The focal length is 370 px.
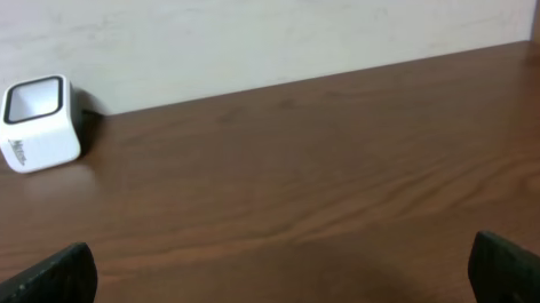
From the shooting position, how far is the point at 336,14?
545mm

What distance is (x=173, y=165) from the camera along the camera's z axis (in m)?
0.448

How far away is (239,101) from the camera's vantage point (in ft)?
1.860

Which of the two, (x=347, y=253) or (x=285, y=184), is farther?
(x=285, y=184)

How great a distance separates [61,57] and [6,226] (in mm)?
255

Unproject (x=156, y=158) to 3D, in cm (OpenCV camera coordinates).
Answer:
(-14.2, 0.8, 46.5)

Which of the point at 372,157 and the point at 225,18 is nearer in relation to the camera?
the point at 372,157

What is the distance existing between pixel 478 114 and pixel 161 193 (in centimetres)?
38.6

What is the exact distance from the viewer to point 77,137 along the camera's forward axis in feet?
1.543

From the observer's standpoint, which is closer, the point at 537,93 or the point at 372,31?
the point at 537,93

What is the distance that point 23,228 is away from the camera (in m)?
0.389

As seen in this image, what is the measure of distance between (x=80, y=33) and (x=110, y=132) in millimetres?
144

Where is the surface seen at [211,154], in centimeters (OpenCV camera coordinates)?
(-7.2, 0.4, 45.5)

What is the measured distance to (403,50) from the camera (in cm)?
58.9

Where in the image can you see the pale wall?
(254,0)

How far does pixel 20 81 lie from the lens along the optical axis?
21.31 inches

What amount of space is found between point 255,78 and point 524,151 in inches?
14.58

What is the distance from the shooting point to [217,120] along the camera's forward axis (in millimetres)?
527
